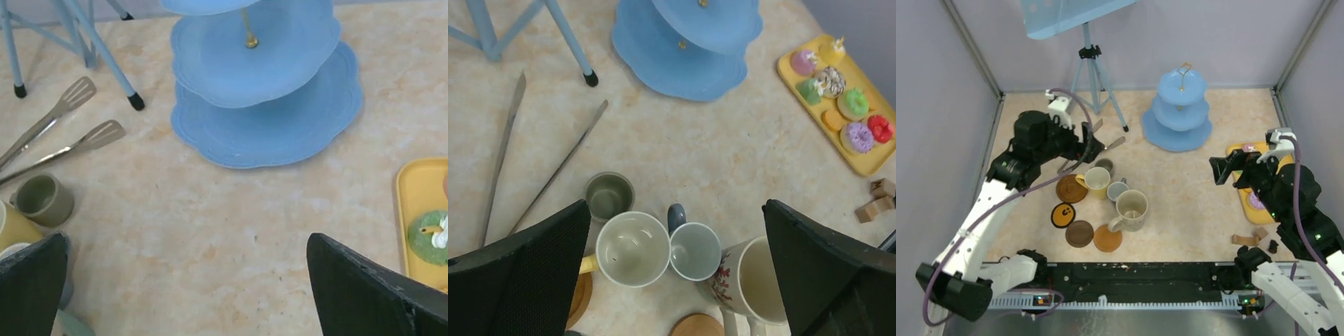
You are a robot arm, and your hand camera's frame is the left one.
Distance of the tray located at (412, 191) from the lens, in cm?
46.7 cm.
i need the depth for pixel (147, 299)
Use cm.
46.5 cm.
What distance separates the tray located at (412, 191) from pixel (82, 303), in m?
0.411 m.
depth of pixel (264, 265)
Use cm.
45.8 cm.
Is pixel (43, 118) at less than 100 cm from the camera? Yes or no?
Yes.
